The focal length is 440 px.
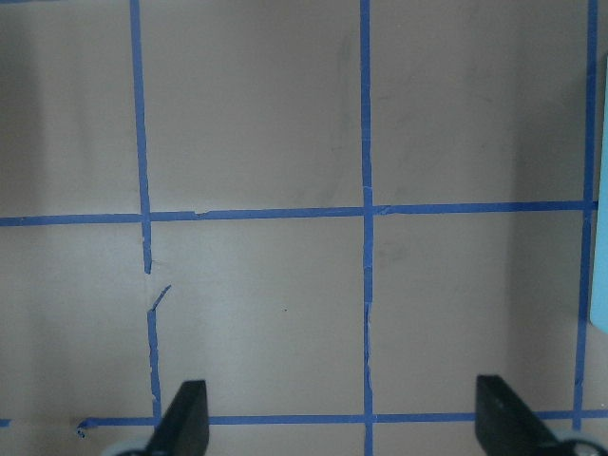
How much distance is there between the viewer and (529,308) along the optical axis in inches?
19.35

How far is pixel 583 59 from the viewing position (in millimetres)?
461

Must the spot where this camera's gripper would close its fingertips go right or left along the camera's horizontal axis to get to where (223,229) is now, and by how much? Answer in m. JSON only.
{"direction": "left", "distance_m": 0.103}

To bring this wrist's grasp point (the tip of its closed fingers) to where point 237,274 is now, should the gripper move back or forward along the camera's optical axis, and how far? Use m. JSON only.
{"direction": "forward", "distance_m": 0.335}

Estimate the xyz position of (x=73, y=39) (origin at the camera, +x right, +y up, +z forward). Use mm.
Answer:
(-249, 202, 472)

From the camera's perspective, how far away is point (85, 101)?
479mm

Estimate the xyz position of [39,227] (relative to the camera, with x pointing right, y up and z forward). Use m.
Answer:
(-0.300, 0.001, 0.495)

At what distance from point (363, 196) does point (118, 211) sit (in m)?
0.272

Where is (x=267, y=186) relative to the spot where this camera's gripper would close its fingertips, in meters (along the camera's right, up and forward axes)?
(-0.054, 0.103, 0.324)

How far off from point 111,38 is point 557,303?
56.5 cm

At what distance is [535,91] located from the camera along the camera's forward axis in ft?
1.528

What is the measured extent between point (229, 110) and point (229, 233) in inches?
5.24

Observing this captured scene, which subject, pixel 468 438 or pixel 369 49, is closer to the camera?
pixel 369 49

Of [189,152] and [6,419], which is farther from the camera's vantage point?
[6,419]

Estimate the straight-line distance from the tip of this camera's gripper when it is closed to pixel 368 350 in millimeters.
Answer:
356

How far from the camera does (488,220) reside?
1.581 ft

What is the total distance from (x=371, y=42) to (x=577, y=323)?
383 millimetres

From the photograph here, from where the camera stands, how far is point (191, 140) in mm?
480

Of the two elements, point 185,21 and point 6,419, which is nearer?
point 185,21

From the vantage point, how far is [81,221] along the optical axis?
493 millimetres

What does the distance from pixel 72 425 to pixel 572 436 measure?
1.916 feet

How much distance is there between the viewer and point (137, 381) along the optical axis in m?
0.512

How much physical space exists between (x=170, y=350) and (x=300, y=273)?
17.5cm

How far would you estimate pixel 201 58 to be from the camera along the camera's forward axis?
1.544 feet

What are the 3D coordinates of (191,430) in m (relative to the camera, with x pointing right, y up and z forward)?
(-0.033, -0.058, 0.126)
